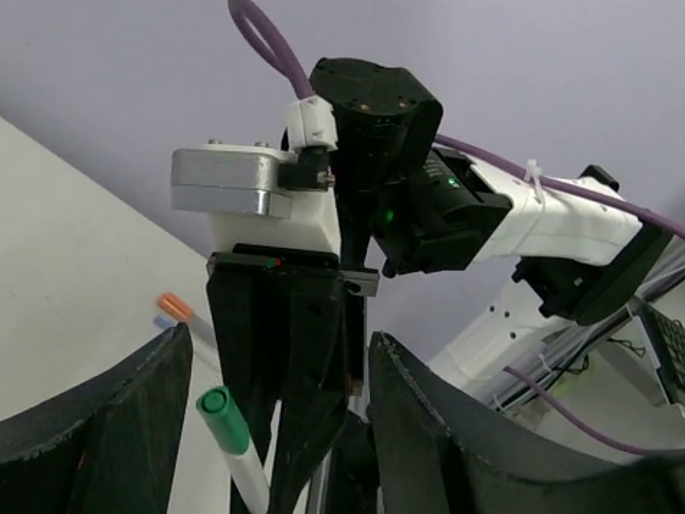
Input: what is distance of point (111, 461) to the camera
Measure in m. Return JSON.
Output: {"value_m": 0.087}
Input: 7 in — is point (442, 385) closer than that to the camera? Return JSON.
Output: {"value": true}
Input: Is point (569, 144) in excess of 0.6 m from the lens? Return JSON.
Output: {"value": true}
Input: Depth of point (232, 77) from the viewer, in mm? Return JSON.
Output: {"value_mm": 796}
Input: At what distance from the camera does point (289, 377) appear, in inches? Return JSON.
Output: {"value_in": 9.9}
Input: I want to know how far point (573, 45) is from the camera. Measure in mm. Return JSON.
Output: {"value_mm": 758}
